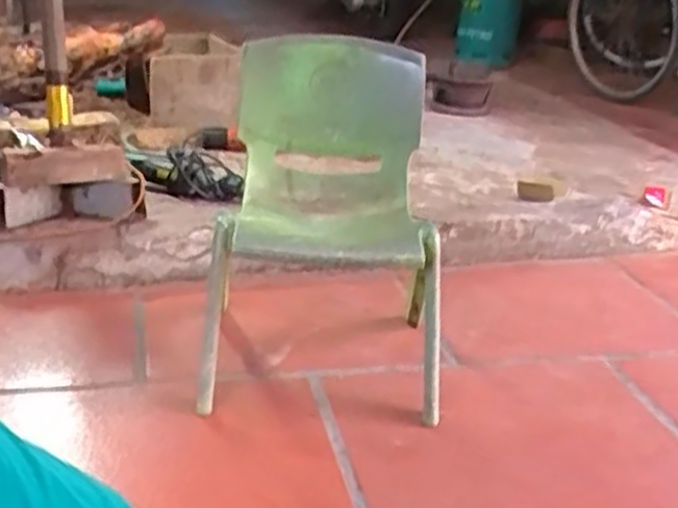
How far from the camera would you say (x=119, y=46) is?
86.16 inches

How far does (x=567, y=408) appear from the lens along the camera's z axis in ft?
4.21

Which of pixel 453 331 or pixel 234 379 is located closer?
pixel 234 379

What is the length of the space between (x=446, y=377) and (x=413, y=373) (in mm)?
54

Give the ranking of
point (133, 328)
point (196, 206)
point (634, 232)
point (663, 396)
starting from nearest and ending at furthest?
point (663, 396), point (133, 328), point (196, 206), point (634, 232)

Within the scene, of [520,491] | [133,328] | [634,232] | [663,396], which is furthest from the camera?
[634,232]

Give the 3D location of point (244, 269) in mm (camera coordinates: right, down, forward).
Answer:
(-186, 30, 1601)

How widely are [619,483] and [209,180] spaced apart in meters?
1.00

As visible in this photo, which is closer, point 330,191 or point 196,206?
point 330,191

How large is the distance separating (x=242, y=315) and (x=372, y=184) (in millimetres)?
379

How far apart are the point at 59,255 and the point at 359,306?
1.830ft

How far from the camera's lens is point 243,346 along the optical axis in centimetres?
137.0

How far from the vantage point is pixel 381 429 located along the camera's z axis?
1.19 metres

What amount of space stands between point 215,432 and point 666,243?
126.2 cm

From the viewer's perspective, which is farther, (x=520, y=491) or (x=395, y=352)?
(x=395, y=352)

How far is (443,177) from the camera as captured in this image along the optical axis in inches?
84.67

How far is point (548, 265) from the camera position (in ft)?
5.98

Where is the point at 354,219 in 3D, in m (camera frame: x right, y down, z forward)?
(0.024, -0.054, 1.274)

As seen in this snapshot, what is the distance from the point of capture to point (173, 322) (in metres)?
1.50

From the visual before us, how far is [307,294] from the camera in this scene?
1587 mm

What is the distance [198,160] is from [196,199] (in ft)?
0.30

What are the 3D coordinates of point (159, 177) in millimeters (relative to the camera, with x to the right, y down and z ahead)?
(-385, -164, 1745)

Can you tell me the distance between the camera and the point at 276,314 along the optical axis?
1.54 metres
